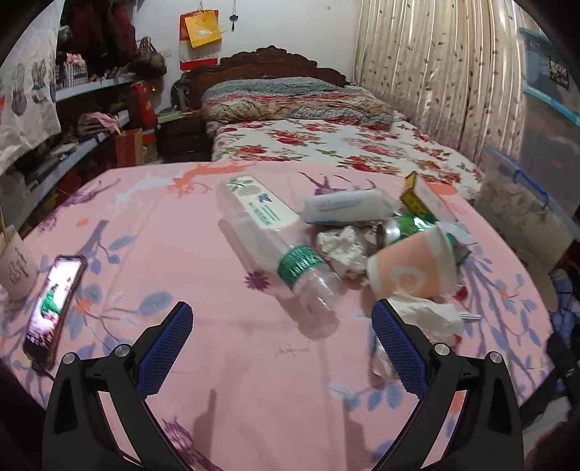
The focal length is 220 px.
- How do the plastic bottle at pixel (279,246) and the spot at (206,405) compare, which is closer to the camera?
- The spot at (206,405).
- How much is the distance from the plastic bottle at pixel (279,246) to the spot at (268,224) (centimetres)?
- 2.5 cm.
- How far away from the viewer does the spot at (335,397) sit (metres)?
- 0.152 m.
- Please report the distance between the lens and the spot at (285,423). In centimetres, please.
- 13.4 cm.
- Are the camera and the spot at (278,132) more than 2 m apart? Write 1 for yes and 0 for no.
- 0
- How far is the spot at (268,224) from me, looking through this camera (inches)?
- 8.5 in.
